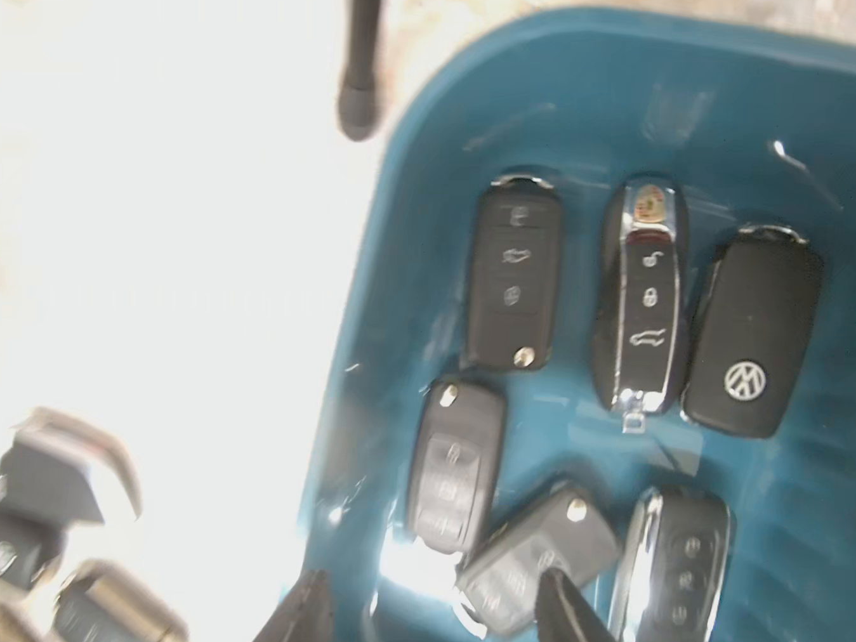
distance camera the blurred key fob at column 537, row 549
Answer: 16.4 cm.
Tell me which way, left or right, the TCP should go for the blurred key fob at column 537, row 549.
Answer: Right.
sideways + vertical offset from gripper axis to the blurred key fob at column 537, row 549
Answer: Right by 3.9 cm, then down by 5.3 cm.
